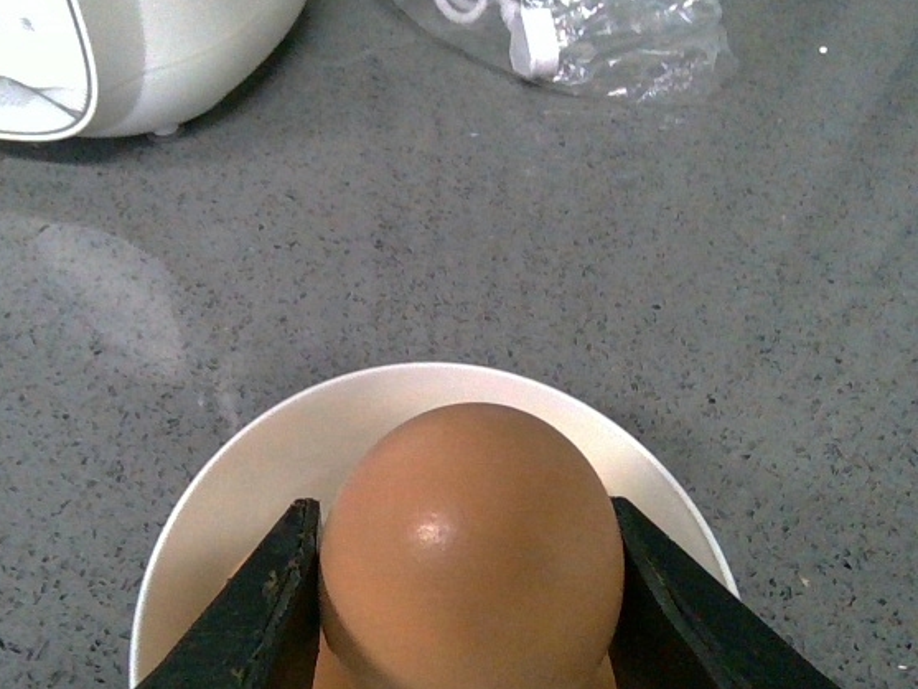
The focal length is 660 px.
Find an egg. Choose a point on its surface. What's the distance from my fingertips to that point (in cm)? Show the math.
Where the fingertips would meet: at (443, 521), depth ≈ 10.0 cm
Egg: at (473, 567), depth ≈ 7.8 cm
Ahead = object depth - fingertip depth = 7.8 - 10.0 = -2.2 cm
Right of the fingertips ≈ 0.2 cm
Down from the fingertips ≈ 0.1 cm
Distance = √(ahead² + right² + down²) = √((-2.2)² + 0.2² + 0.1²) = 2.2 cm
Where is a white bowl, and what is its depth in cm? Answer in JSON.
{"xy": [297, 452], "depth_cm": 15.8}
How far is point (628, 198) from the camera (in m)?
0.28
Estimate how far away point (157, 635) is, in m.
0.13
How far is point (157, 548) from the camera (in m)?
0.13
